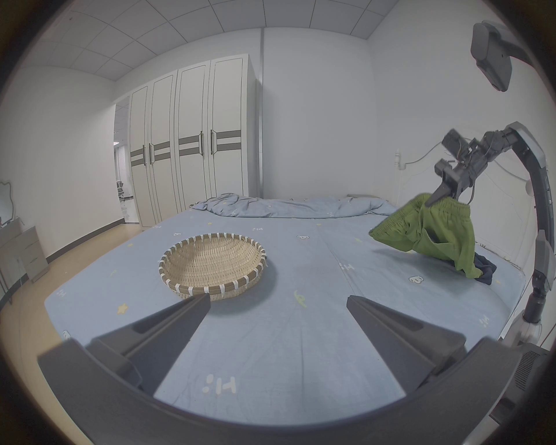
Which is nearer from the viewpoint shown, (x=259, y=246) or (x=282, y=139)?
(x=259, y=246)

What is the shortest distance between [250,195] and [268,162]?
57.0 centimetres

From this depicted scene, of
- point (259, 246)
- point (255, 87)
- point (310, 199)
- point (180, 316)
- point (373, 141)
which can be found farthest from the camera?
point (373, 141)

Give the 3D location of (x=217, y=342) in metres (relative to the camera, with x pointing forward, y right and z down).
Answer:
(0.213, -0.112, 0.216)

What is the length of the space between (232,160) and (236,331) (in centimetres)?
138.7

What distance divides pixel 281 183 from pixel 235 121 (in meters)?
0.932

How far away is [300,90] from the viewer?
1.482 meters

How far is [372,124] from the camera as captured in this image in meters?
1.571

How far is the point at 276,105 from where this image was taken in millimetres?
1559

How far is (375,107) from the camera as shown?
58.41 inches

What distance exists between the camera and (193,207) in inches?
45.81

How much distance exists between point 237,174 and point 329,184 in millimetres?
1176

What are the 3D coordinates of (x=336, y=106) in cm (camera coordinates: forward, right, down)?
(153.0, 72.8, -146.0)

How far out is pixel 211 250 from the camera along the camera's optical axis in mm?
477

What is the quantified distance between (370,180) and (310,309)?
2099 mm

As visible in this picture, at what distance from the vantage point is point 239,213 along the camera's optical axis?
0.923 metres

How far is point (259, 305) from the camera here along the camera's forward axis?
0.307m

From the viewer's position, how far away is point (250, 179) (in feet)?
4.827

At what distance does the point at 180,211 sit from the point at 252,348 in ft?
5.598

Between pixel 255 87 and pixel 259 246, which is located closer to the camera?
pixel 259 246

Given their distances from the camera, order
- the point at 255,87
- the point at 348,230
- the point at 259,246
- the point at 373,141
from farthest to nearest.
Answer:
the point at 373,141 → the point at 255,87 → the point at 348,230 → the point at 259,246

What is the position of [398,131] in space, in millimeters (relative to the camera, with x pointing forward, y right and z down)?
(1164, 1261, -962)
